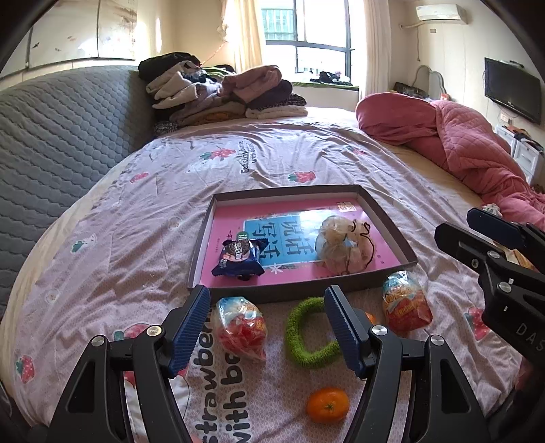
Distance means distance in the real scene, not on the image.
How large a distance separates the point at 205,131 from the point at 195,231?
27.57 inches

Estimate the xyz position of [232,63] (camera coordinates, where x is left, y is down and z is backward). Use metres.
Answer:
(0.461, -2.149, -1.990)

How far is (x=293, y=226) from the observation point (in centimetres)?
35.6

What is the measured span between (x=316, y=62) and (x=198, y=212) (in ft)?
11.836

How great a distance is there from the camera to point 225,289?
22.7 cm

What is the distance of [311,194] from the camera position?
416mm

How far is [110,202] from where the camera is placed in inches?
17.86

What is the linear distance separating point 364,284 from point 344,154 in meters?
0.495

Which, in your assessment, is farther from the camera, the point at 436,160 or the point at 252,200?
the point at 436,160

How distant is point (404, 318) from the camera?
177mm

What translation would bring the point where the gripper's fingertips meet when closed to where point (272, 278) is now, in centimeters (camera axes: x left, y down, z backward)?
(-0.5, 2.4, -14.3)

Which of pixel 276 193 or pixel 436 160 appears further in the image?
pixel 436 160

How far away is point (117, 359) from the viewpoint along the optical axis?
0.056 meters

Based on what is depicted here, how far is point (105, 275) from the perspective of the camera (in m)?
0.269

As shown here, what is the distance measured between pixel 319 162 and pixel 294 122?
556mm

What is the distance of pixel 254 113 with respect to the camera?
111.8 centimetres

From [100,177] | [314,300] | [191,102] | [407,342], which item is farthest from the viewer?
[191,102]

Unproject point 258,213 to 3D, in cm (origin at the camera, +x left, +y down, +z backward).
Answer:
(2.0, -3.8, -39.2)

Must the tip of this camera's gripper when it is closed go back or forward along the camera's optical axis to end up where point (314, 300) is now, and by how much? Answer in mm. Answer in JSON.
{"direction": "forward", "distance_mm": 82}

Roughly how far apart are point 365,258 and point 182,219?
32.7 centimetres

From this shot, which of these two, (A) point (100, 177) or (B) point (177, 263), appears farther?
(A) point (100, 177)

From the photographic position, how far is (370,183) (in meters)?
0.476

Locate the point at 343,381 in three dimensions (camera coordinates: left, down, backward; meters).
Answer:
(-0.075, 0.149, -0.165)

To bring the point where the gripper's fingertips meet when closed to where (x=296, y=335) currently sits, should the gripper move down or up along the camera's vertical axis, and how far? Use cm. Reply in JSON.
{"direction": "down", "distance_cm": 6.8}

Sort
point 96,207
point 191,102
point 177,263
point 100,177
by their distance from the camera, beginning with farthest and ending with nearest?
point 191,102, point 100,177, point 96,207, point 177,263

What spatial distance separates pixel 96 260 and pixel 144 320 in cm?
18.5

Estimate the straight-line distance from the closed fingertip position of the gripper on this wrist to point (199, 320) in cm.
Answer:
5.0
